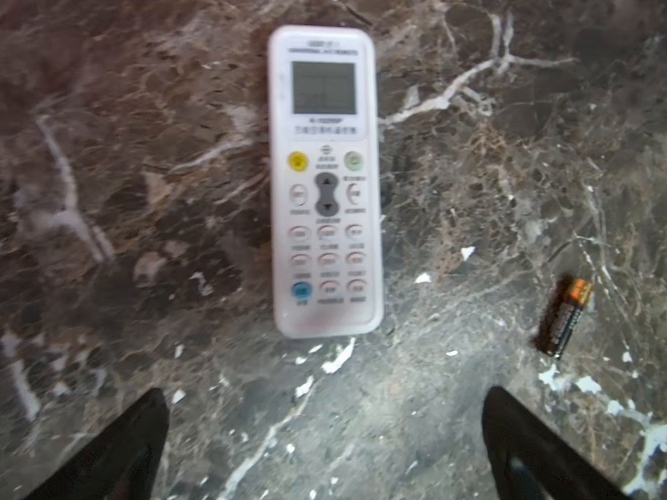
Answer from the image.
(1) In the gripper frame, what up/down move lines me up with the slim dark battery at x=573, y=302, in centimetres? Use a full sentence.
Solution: For the arm to point straight at the slim dark battery at x=573, y=302, its up/down shift in the tool frame is 2.9 centimetres down.
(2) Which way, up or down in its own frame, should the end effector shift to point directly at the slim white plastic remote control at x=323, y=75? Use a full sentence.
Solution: To aim directly at the slim white plastic remote control at x=323, y=75, the end effector must shift, in its own frame, up.
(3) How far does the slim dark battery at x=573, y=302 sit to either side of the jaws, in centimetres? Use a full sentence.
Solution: To be in line with the slim dark battery at x=573, y=302, the fingertips should slide 13.7 centimetres to the right.
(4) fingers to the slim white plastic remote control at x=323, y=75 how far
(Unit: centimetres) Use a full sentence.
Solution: The distance separating the slim white plastic remote control at x=323, y=75 from the fingertips is 12.6 centimetres.
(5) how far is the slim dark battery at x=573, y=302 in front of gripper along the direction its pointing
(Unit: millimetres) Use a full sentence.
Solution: For the fingertips to be even with the slim dark battery at x=573, y=302, the arm must advance 75 millimetres.
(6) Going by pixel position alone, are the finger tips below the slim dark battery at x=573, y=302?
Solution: Yes.
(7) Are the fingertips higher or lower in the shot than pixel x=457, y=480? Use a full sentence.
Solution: The fingertips are higher in the shot.
